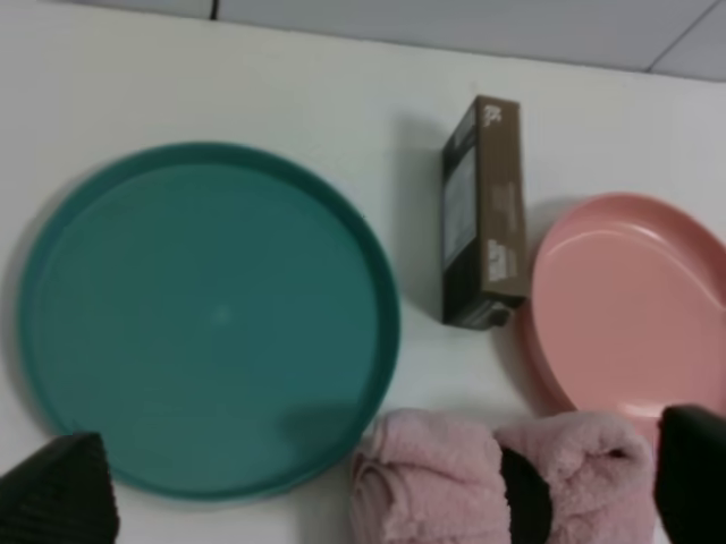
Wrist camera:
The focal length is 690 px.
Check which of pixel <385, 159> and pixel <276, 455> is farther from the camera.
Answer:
Pixel <385, 159>.
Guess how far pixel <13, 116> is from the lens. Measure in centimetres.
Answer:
~42.5 centimeters.
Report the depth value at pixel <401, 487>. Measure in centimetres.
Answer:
~34.1 centimeters.
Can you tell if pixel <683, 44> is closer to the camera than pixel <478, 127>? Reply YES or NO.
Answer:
NO.
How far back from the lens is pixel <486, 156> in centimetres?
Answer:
~44.7 centimeters.
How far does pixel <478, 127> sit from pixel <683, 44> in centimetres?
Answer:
~26.6 centimeters.
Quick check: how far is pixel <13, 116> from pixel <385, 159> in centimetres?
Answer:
~24.3 centimeters.
